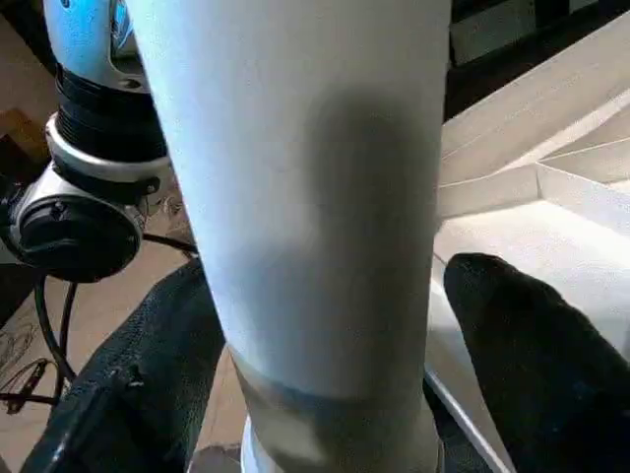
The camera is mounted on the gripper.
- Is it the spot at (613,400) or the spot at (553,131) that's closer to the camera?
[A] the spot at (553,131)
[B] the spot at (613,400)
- B
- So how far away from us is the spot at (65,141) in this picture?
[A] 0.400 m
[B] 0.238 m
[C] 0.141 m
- B
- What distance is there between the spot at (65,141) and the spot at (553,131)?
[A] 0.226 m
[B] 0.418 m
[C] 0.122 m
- B
